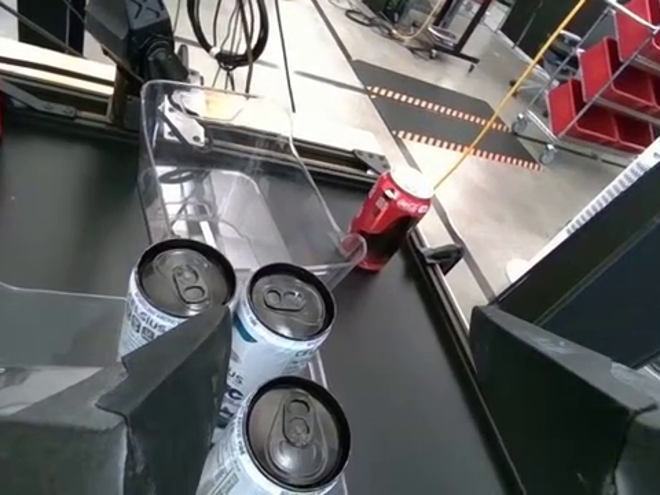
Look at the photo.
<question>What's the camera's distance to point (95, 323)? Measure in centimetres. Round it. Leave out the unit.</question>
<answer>30</answer>
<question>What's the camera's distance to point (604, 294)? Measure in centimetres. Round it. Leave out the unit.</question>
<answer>122</answer>
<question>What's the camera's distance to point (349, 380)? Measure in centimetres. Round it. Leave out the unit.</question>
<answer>44</answer>
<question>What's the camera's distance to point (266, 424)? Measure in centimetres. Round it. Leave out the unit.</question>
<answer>20</answer>
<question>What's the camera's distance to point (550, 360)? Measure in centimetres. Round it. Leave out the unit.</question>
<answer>8</answer>
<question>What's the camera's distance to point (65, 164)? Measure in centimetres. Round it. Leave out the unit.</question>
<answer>46</answer>
